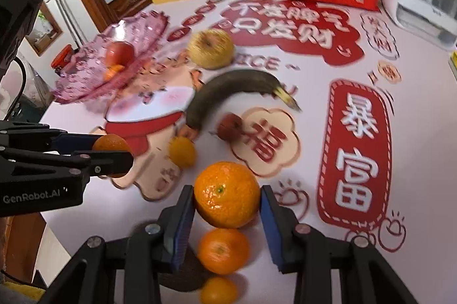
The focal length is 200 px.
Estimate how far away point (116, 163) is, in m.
0.137
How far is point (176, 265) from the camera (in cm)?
6.3
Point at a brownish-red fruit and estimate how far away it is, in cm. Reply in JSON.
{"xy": [230, 126], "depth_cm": 21.8}
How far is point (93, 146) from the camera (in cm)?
14.9
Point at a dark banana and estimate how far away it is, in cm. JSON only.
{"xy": [230, 83], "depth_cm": 25.7}
